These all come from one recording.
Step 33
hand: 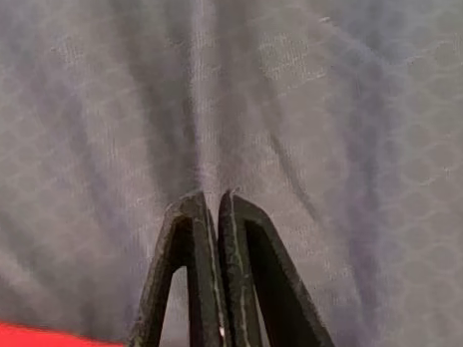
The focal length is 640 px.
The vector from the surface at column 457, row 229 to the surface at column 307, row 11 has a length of 7 centimeters.
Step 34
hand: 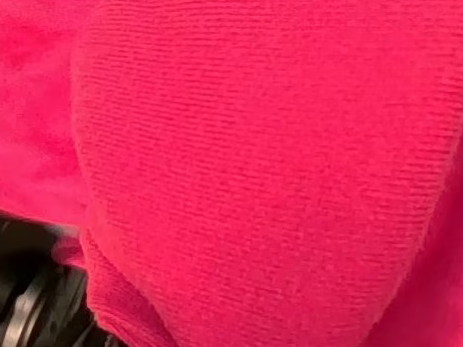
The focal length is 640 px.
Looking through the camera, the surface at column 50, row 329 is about 78 centimeters away.
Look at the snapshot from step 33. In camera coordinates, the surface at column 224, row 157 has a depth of 19 centimeters.
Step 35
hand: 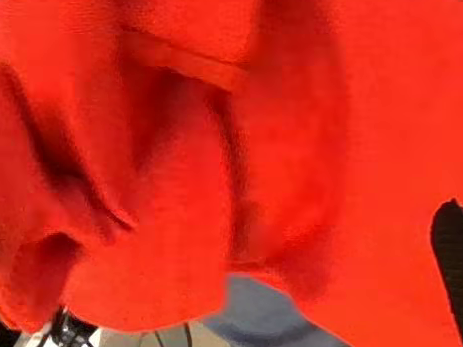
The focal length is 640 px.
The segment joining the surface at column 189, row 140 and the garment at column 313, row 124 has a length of 3 centimeters.
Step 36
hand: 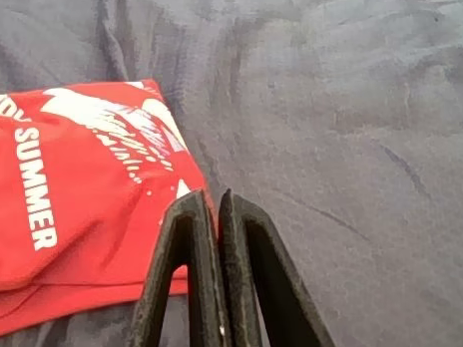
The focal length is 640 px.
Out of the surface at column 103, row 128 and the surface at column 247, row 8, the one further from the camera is the surface at column 247, row 8.
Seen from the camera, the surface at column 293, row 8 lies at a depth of 58 centimeters.
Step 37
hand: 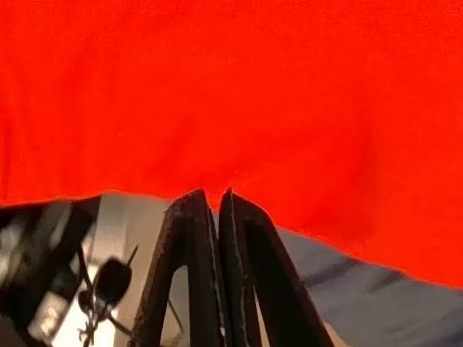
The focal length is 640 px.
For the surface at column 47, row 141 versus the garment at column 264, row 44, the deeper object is the surface at column 47, row 141.
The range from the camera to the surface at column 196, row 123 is 22 centimeters.
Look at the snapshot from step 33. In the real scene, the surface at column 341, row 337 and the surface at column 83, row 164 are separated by 9 centimeters, point to point.
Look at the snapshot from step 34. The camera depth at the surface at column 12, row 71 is 22 centimeters.
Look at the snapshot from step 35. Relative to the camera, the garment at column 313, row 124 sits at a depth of 18 centimeters.
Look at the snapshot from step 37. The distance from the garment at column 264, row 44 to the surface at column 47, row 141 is 10 centimeters.
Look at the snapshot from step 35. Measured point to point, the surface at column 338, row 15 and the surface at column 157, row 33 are 5 centimeters apart.
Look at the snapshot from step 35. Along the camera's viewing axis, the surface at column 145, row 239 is 17 centimeters out.
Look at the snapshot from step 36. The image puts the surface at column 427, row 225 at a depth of 34 centimeters.
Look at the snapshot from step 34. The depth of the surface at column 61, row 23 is 21 centimeters.
